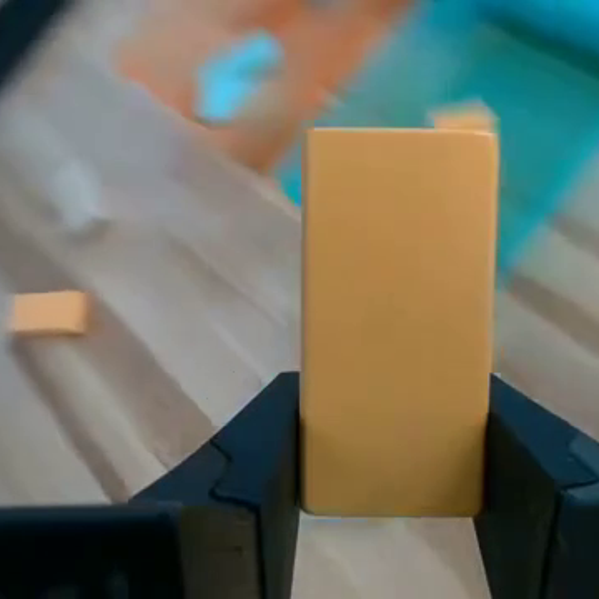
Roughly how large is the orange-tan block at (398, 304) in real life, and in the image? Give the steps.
Real size ≈ 6.0 cm
Opposite edges: (397, 515), (400, 129)
Size in the image = √((400 − 397)² + (515 − 129)²) = 386 px
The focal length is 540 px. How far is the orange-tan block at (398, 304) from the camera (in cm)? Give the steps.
Depth = focal length × real size / size in the image = 540 × 6.0 / 386 = 8.4 cm
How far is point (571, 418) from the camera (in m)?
0.283
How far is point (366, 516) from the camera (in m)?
0.085
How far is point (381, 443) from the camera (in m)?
0.085
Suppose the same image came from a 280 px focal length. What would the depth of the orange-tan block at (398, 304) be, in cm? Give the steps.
Depth = focal length × real size / size in the image = 280 × 6.0 / 386 = 4.4 cm
